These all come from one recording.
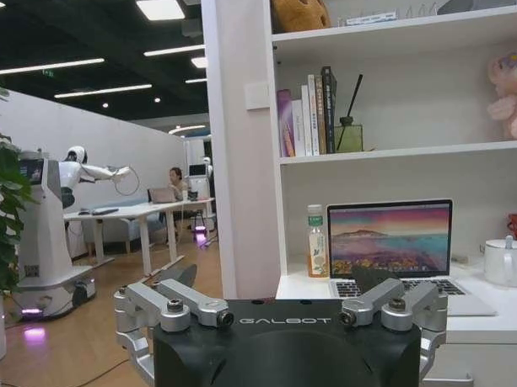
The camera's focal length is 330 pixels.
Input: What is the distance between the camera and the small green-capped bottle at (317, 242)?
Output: 91.7 centimeters.
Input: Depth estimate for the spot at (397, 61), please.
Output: 110.7 centimeters.
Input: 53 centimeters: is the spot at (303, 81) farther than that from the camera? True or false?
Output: True.
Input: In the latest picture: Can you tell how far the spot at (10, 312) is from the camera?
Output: 260.3 centimeters.
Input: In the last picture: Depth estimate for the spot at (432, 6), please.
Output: 107.6 centimeters.
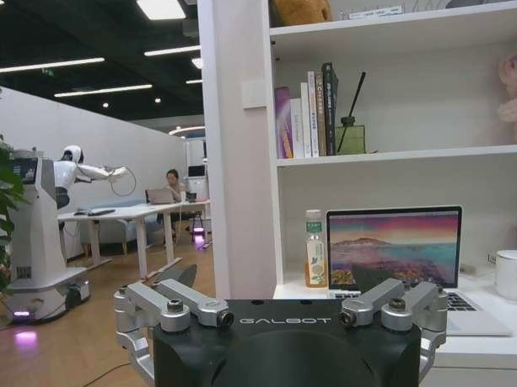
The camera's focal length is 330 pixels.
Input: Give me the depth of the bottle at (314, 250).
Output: 85.8 centimeters.
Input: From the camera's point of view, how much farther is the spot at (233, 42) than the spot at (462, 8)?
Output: 31.6 centimeters.
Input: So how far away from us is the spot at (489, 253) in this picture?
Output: 105.3 centimeters.
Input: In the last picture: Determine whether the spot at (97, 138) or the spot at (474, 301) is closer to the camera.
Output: The spot at (474, 301).
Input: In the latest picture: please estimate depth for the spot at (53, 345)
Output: 210.5 centimeters.
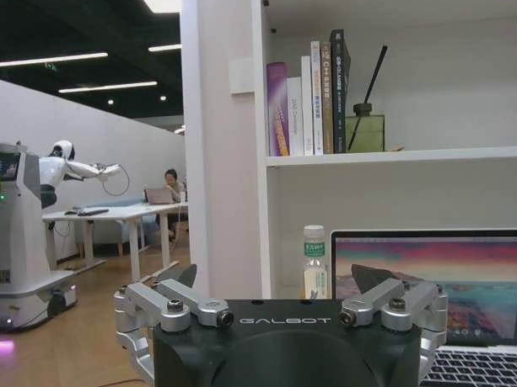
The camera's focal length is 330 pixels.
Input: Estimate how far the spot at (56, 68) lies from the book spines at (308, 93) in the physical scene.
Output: 729.9 centimeters.
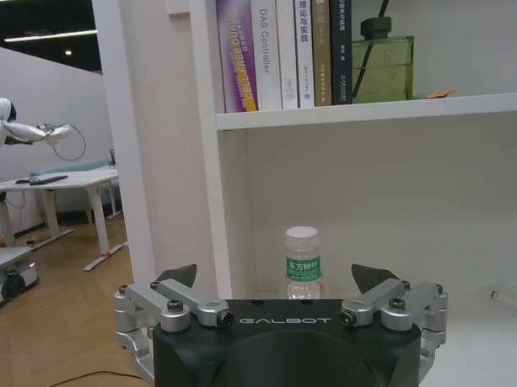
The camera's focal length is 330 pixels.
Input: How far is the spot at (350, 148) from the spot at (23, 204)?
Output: 393.8 centimeters.
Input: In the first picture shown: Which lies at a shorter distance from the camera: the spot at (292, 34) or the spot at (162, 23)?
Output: The spot at (292, 34).
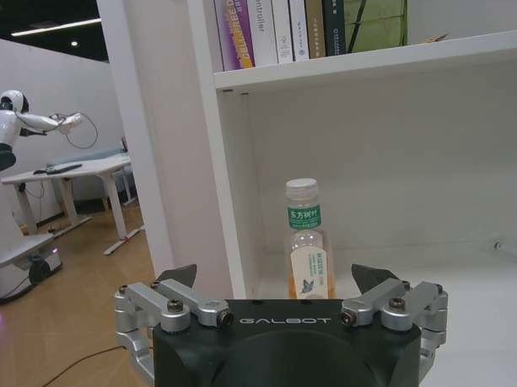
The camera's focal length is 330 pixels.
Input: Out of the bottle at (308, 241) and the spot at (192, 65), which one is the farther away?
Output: The spot at (192, 65).
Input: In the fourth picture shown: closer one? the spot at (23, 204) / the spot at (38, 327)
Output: The spot at (38, 327).
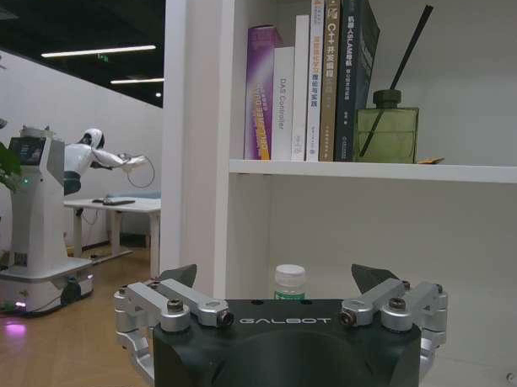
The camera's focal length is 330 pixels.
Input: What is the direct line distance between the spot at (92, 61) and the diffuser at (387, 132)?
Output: 742.7 centimeters.
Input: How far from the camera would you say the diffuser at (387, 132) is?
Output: 50.3 centimeters.
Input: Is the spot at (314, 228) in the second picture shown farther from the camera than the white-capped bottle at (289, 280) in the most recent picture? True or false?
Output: True.
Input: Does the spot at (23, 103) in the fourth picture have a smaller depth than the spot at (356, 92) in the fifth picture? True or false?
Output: False.
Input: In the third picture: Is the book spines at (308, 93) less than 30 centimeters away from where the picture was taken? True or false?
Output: False.
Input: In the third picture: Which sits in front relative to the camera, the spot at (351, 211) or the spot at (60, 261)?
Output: The spot at (351, 211).
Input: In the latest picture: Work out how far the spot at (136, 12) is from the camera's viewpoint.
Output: 496.9 centimeters.
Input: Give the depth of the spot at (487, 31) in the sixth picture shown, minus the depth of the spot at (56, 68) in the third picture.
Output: -578.7 centimeters.
